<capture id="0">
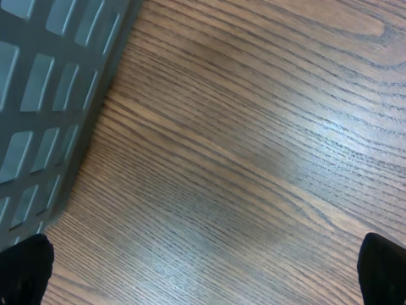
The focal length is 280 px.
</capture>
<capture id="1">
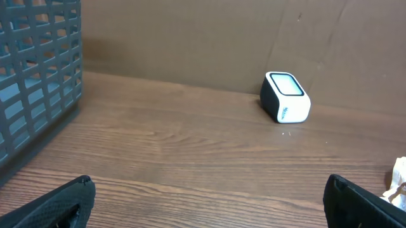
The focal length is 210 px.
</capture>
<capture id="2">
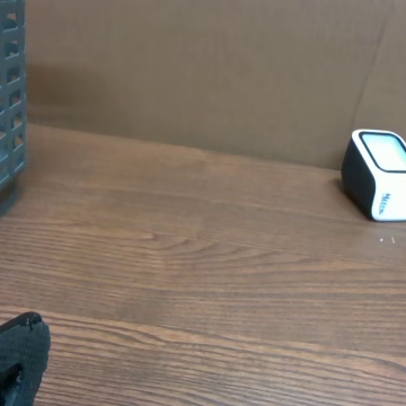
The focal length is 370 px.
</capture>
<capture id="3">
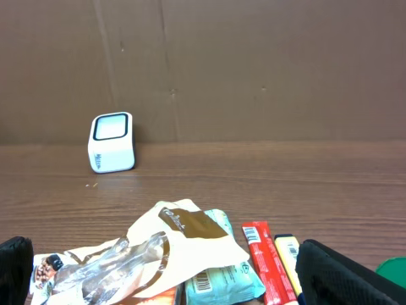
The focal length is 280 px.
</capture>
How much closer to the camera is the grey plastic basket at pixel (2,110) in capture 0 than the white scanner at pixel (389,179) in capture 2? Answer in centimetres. 37 cm
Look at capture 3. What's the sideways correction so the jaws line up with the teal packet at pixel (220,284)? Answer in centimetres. right: 5 cm
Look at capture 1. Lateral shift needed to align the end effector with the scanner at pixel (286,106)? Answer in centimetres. right: 19 cm
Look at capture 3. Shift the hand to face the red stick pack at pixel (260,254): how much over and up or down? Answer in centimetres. right: 11 cm / down: 17 cm
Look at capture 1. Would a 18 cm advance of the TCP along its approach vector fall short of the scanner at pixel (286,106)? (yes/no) yes
